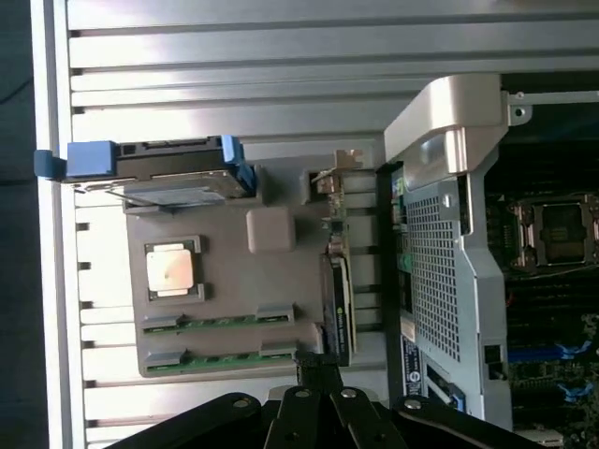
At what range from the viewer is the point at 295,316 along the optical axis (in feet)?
1.196

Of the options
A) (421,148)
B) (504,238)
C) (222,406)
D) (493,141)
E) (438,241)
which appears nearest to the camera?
(222,406)

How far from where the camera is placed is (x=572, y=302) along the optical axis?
36.4cm

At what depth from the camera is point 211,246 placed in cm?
36.6

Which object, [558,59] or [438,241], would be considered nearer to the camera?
[438,241]

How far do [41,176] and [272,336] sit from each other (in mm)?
240

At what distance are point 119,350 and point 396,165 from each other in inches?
12.84

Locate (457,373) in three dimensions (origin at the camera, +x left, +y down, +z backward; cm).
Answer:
(-10.4, 9.5, -24.0)

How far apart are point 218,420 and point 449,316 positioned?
20.5cm

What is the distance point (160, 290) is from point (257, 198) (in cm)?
13.1

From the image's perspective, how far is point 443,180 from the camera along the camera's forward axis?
24.5 centimetres

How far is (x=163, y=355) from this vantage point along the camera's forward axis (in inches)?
13.85

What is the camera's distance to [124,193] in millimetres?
256

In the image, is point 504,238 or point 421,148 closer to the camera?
point 421,148

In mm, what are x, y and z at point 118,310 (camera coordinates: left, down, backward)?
(182, 82, -370)

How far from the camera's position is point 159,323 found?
0.341m

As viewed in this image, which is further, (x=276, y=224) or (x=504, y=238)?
(x=504, y=238)

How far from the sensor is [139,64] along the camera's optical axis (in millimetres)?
379

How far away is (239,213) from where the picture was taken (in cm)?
36.8

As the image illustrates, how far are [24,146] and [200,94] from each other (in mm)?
1180

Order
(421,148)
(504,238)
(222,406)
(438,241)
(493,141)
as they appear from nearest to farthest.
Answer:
(222,406) < (493,141) < (438,241) < (421,148) < (504,238)

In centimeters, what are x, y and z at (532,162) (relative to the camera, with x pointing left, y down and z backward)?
(-23.4, -6.7, -36.6)

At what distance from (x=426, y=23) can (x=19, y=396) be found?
4.985 feet
